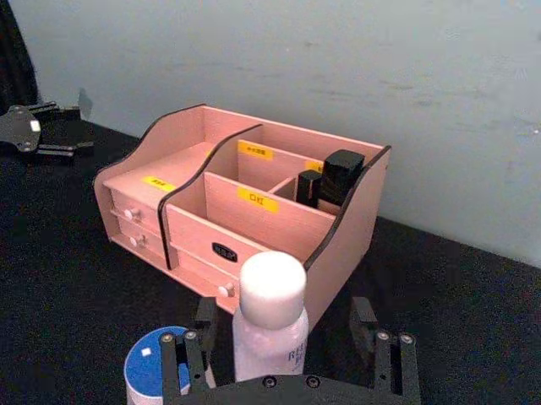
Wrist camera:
The distance between the lens and the point at (114,39) is 66.6 centimeters.
In this image, the depth of the bottle at (269,312) is roughly 16.6 centimeters.
The point at (443,183) sits 43.5 centimeters from the camera.
The direct distance between the point at (443,183) and the bottle at (269,312) works out to 36.3 centimeters.
Of the point at (478,299) and the point at (243,60), the camera is closer to the point at (478,299).
Measured from the camera, the point at (24,18) is 81.1 centimeters away.
Straight-line distance, the point at (42,240) to the point at (142,167): 15.9 centimeters.
The z-distance from the camera to the point at (42,240) is 42.3 centimeters.
